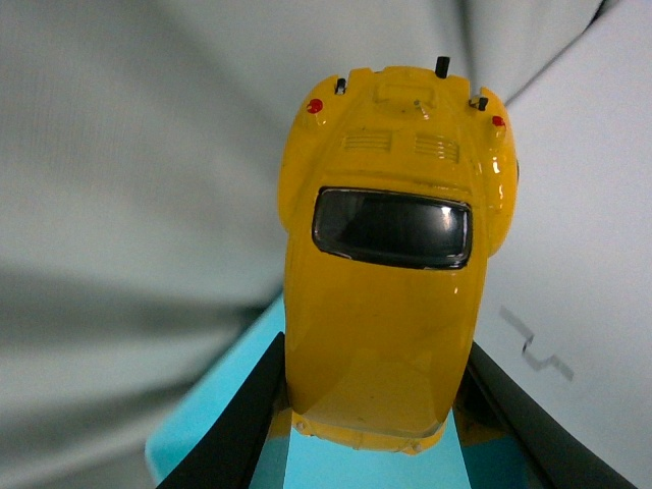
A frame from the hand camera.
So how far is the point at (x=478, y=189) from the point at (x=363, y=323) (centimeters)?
3.1 centimeters
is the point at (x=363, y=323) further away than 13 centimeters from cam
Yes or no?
no
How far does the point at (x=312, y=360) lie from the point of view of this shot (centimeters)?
7.7 centimeters
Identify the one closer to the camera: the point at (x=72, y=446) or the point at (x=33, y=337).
the point at (x=33, y=337)
